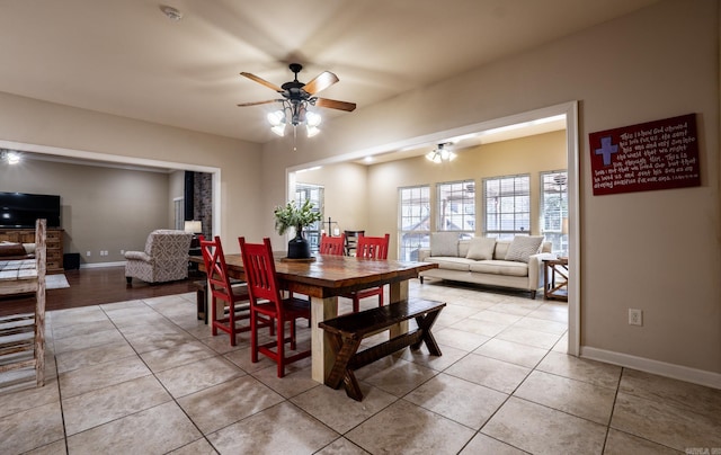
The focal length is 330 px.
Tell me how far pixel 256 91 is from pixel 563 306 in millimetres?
4857

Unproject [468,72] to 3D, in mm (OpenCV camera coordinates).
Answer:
(1149, -1655, 3494)

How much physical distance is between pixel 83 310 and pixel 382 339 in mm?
3851

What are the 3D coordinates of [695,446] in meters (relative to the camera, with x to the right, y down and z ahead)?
(1.62, 1.06, 1.58)

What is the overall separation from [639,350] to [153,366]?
3.70 m

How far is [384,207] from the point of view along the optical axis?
827 cm

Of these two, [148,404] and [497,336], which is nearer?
[148,404]

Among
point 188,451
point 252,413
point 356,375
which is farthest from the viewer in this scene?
point 356,375

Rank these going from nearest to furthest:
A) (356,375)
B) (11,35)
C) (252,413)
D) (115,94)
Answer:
(252,413), (356,375), (11,35), (115,94)

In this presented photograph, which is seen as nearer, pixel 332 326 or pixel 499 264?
pixel 332 326

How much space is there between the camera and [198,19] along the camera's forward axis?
2637mm

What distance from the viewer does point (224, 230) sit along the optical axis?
5965mm

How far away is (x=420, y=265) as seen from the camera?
9.19ft

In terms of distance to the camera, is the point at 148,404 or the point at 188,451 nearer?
the point at 188,451

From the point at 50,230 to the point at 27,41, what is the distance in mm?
6649

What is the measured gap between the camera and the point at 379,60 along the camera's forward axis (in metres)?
3.29

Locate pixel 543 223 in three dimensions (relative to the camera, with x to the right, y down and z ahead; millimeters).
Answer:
(3236, -70, 5781)

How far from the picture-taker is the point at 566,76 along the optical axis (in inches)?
112

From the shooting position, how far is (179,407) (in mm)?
1939

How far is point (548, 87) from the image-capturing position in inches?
116

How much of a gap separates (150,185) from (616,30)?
10942 mm

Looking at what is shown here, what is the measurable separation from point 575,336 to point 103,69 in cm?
525

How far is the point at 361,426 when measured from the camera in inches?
68.9
